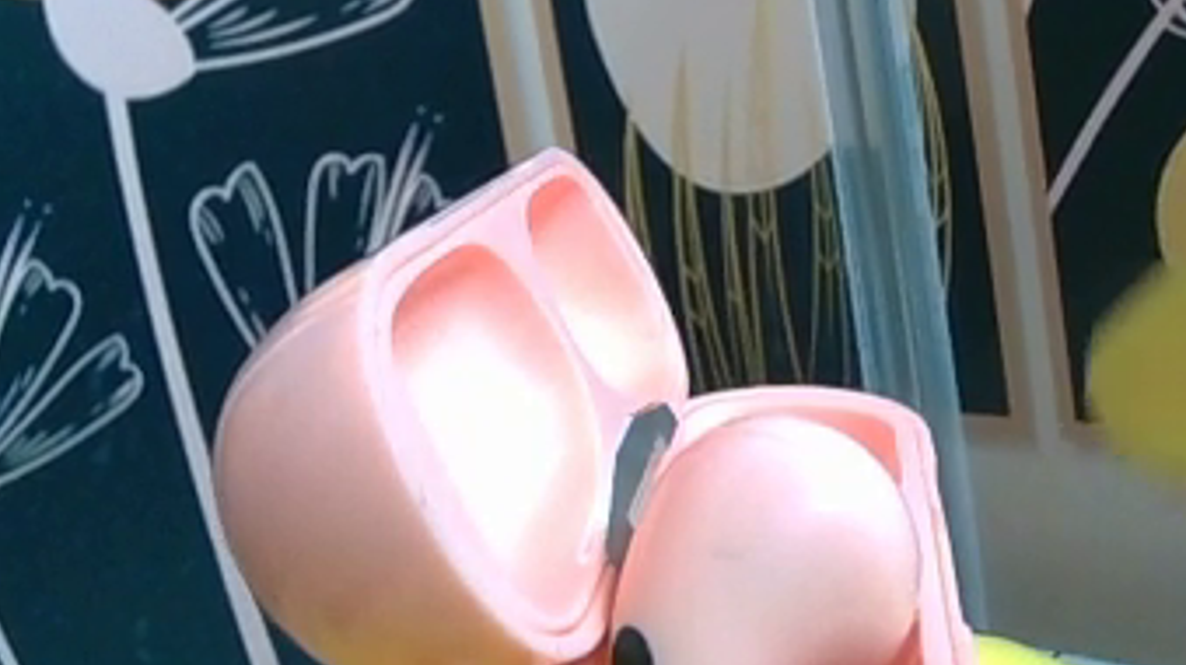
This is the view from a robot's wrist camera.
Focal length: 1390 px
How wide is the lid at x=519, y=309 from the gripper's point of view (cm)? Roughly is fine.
~2 centimetres
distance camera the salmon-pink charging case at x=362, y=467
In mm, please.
~61 millimetres
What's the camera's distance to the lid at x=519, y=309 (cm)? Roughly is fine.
~8 centimetres
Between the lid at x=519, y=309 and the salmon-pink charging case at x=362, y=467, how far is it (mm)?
~22 millimetres
